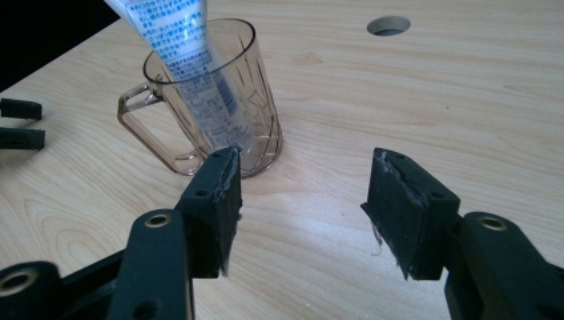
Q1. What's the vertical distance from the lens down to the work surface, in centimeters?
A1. It's 18.0 centimeters up.

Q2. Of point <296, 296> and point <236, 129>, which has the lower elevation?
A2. It's point <296, 296>.

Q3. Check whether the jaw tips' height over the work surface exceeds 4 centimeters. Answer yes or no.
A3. yes

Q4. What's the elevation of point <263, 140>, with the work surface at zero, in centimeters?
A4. Its height is 2.9 centimeters.

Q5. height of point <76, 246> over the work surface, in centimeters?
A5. Its height is 0.0 centimeters.

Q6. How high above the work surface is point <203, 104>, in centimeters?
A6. Its height is 8.0 centimeters.

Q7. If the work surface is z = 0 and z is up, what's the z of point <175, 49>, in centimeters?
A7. It's 11.5 centimeters up.

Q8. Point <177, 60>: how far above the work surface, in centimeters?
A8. Its height is 10.9 centimeters.

